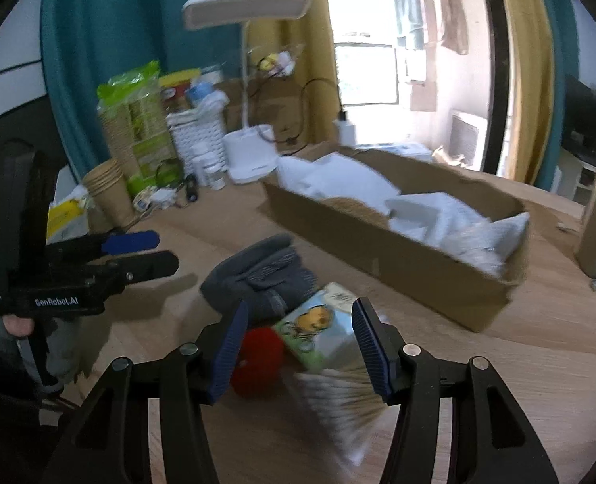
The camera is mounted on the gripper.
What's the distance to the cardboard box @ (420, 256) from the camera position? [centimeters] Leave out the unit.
15.1

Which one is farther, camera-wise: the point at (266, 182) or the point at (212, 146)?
point at (212, 146)

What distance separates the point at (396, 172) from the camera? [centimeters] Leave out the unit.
26.2

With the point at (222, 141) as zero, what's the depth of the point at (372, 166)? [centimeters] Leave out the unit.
-13.3

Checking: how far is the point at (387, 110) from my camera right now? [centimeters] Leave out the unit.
198.1

